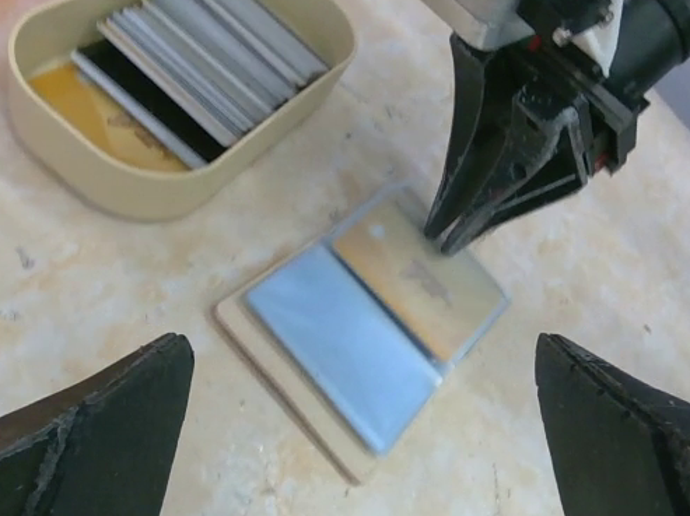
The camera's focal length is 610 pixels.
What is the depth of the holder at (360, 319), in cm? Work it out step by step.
Physical size ≈ 9.7 cm
Edges: (310, 245), (434, 392)
Apparent size = √((434 - 310)² + (392 - 245)²) = 192 px
Depth = focal length × physical size / apparent size = 610 × 9.7 / 192 = 30.8 cm
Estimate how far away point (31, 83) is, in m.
0.274
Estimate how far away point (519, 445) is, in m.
0.326
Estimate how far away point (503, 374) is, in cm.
34.3
